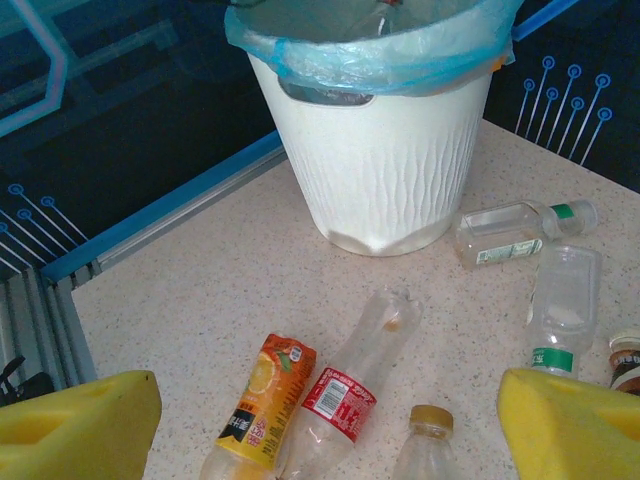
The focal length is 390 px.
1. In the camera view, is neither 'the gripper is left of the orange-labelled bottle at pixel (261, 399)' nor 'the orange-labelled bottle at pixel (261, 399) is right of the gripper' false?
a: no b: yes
a
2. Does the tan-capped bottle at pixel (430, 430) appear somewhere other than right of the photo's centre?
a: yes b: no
b
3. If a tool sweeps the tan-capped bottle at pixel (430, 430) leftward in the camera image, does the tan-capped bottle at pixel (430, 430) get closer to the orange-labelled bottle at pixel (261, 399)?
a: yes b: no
a
